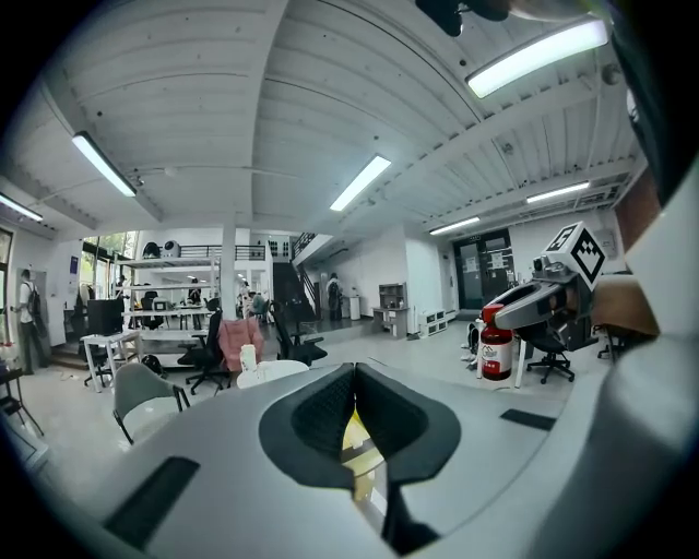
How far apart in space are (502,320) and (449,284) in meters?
5.506

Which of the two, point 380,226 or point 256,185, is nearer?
point 256,185

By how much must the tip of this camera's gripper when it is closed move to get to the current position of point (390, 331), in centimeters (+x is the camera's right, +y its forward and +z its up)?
(95.5, 395.6, -121.5)

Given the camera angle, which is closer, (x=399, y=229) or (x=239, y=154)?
(x=239, y=154)

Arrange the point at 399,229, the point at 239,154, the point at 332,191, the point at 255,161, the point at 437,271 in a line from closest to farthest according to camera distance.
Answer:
the point at 239,154 → the point at 255,161 → the point at 332,191 → the point at 399,229 → the point at 437,271

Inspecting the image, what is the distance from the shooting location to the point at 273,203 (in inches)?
108.05

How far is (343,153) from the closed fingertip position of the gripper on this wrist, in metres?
2.331

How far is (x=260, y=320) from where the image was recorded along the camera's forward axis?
17.279ft

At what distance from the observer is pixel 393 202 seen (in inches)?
119.17

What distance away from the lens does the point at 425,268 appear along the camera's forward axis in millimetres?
4122

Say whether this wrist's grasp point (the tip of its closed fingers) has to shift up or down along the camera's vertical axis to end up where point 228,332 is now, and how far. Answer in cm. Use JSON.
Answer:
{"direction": "down", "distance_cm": 74.4}

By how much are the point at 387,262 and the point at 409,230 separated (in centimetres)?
99.2

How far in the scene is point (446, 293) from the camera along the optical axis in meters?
4.703

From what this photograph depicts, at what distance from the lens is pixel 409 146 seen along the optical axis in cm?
163.8

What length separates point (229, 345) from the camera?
2066mm

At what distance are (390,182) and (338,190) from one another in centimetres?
87.2

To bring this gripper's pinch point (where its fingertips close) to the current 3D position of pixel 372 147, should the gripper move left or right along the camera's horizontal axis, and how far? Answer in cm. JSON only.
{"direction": "right", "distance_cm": 23.8}

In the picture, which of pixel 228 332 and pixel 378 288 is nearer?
pixel 228 332

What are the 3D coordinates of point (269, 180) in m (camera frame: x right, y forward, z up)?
(-1.244, 2.094, 1.513)

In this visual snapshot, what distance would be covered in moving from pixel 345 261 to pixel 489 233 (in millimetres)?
4841

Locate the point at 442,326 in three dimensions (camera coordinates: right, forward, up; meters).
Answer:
(2.330, 3.895, -1.172)

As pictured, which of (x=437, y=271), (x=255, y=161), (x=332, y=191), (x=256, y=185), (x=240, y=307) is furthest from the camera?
(x=240, y=307)

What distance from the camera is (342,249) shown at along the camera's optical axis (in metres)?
5.661

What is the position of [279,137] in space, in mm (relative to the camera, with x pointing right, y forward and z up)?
(-803, 1375, 1584)

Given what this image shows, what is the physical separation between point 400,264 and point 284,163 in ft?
10.471

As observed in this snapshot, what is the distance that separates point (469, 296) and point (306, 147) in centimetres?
582.5

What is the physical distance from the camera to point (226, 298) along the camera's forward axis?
8.635 ft
